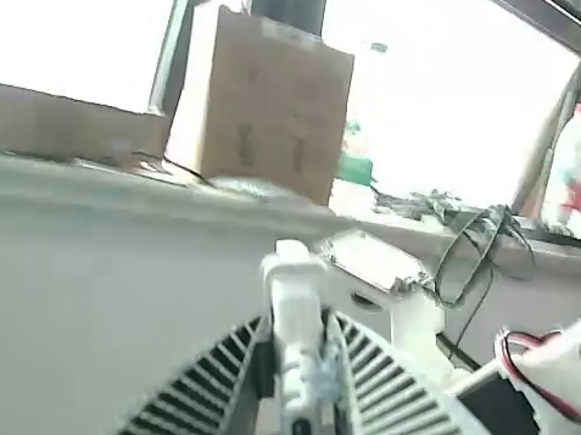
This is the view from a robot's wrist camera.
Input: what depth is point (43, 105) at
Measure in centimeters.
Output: 45.9 centimeters from the camera.
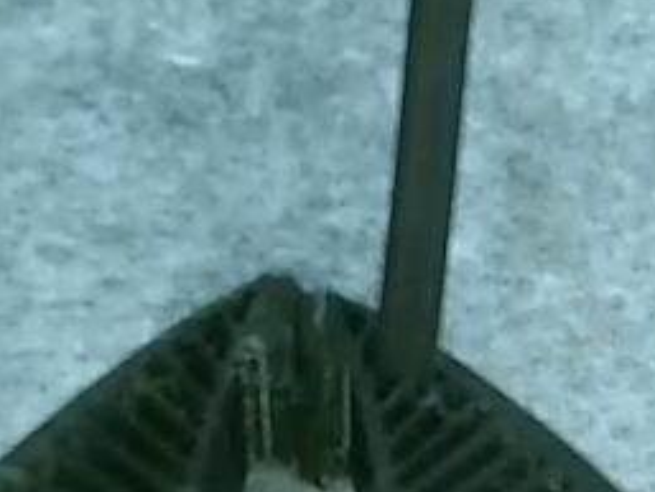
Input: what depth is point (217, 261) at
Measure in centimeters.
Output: 11.7 centimeters from the camera.
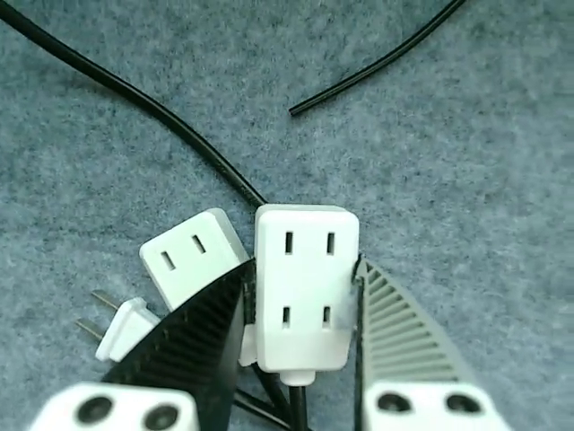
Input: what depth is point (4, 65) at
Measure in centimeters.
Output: 15.1 centimeters from the camera.
